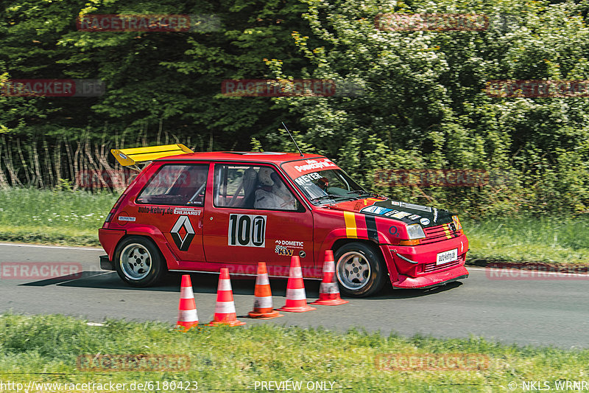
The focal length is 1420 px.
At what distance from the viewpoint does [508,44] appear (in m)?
30.6

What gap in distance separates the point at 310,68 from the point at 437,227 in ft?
67.7

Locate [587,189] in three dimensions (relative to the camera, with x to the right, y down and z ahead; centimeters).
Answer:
(580, -13, 2806)

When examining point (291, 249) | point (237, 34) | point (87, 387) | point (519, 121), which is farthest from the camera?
point (237, 34)

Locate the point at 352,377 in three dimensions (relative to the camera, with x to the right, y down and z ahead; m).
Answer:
(0.43, 1.34, 10.48)

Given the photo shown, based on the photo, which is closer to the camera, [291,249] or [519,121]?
[291,249]

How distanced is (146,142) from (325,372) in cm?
3099

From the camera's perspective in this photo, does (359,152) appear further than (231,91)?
No

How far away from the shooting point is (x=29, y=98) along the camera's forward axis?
44875 millimetres

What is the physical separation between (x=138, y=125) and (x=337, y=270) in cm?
2446

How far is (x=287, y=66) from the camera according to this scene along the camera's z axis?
125 ft

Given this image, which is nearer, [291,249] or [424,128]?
[291,249]

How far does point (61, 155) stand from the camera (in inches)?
1756

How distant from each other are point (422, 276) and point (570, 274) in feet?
13.5

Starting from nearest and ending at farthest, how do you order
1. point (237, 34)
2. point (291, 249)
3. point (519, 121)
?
point (291, 249) < point (519, 121) < point (237, 34)

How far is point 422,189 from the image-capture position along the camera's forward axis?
29.3 m

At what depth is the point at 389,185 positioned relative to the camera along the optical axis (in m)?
29.6

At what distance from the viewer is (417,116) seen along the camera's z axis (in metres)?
31.9

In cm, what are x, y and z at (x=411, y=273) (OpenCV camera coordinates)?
(138, 92, 1681)

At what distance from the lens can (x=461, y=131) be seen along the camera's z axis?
2917 centimetres

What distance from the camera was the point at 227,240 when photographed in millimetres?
18203

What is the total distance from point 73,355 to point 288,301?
14.6 feet

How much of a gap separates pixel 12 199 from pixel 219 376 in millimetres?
23369
